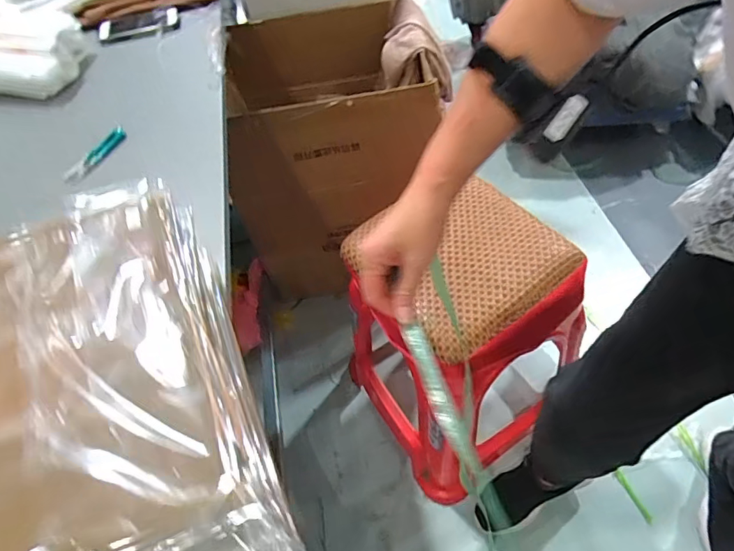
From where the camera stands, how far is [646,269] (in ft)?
4.190

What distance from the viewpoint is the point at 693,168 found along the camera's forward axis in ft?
4.552

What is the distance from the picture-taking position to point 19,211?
78.9 centimetres

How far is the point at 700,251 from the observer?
439 mm

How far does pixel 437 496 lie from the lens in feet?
3.334

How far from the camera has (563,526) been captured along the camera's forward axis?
95.5cm

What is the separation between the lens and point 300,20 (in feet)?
3.614

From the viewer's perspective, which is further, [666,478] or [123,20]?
[666,478]

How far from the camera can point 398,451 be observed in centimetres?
107.6

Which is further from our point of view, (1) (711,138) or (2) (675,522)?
(1) (711,138)

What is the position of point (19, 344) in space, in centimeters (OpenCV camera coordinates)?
(-23.3, 4.6, 34.6)

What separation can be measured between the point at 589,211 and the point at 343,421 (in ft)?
2.979

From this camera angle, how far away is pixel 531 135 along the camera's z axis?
1.353ft

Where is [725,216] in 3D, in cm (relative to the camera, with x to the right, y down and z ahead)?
(30.9, -5.1, 40.4)

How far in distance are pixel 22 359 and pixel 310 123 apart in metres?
0.677

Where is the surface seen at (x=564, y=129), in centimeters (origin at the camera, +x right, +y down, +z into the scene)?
(16.9, -12.4, 40.4)

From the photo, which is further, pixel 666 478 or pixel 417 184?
pixel 666 478

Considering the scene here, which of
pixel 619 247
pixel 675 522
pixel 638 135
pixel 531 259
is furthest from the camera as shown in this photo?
pixel 638 135

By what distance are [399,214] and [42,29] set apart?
69.3 centimetres

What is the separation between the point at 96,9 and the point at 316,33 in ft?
1.555

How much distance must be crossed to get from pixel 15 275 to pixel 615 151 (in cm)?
161.4

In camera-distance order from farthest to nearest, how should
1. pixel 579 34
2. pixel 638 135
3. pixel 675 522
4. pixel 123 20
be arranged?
pixel 638 135
pixel 675 522
pixel 123 20
pixel 579 34

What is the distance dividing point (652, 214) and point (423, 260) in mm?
1175
